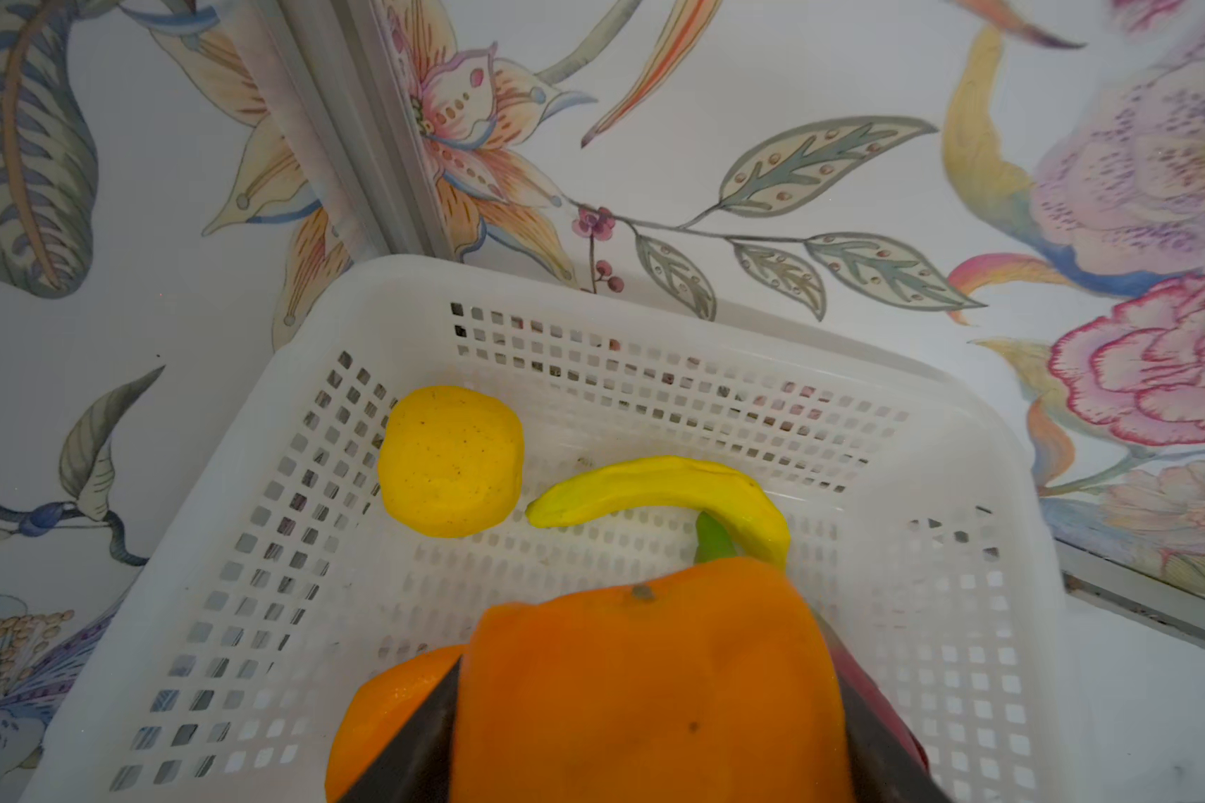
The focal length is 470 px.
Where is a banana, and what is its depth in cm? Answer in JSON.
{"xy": [666, 480], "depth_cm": 27.1}
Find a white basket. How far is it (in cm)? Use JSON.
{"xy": [286, 594], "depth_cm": 20.6}
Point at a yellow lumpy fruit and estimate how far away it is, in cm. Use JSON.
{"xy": [450, 462], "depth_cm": 22.2}
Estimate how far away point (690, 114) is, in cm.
20.7
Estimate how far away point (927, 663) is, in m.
0.235
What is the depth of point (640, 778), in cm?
6.4
